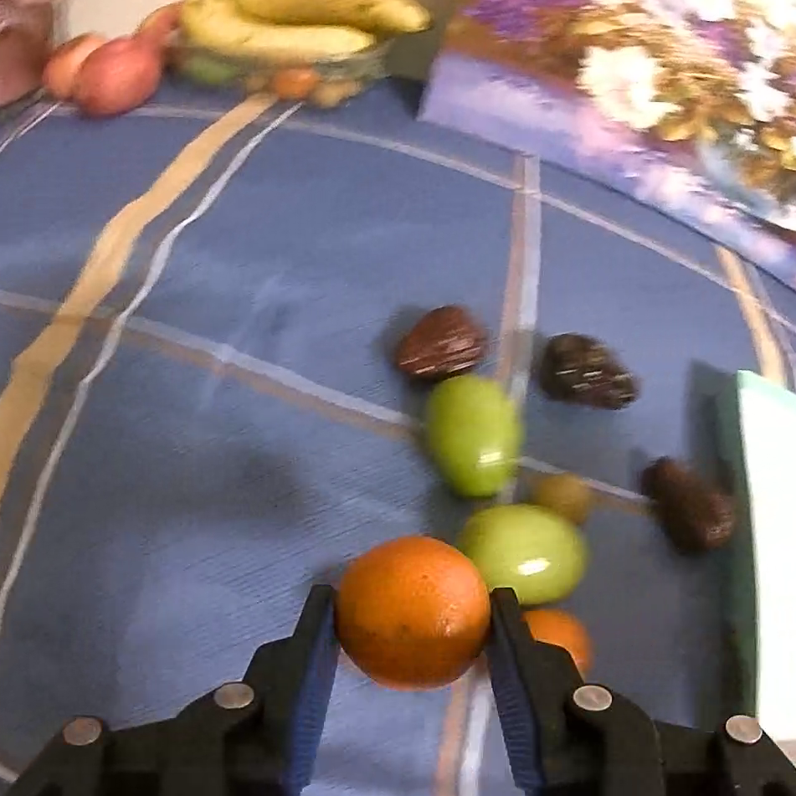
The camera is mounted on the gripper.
To pick up the orange at (413, 601), how wide is it across?
1) 4.9cm
2) 3.3cm
=> 2
Camera-to-orange at (413, 601) range?
1) 10.2cm
2) 5.5cm
3) 34.3cm
4) 18.7cm
=> 1
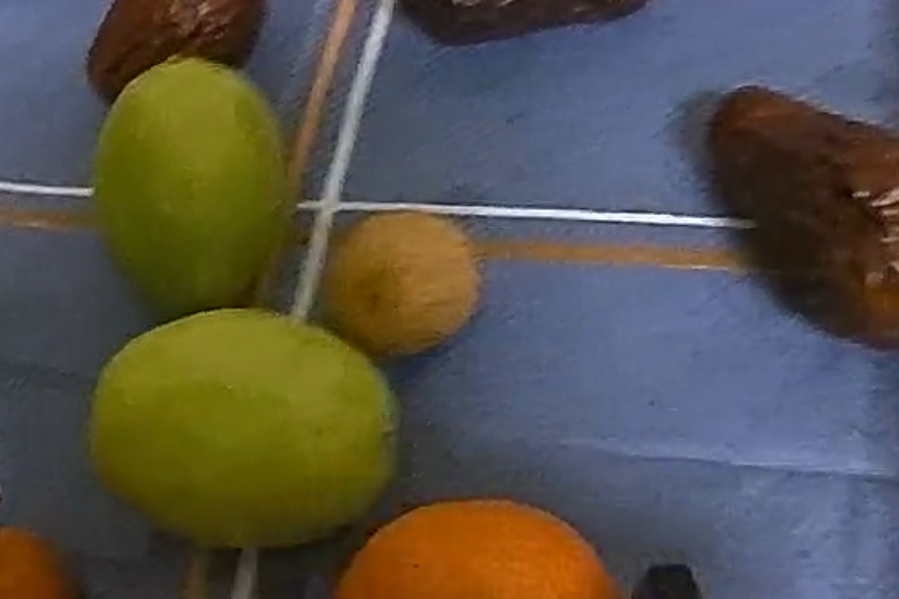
To pick up the small tan fruit at (403, 279), how wide is it across?
1) 2.6cm
2) 4.4cm
=> 1
Camera-to-small tan fruit at (403, 279) range?
1) 7.9cm
2) 16.7cm
=> 2
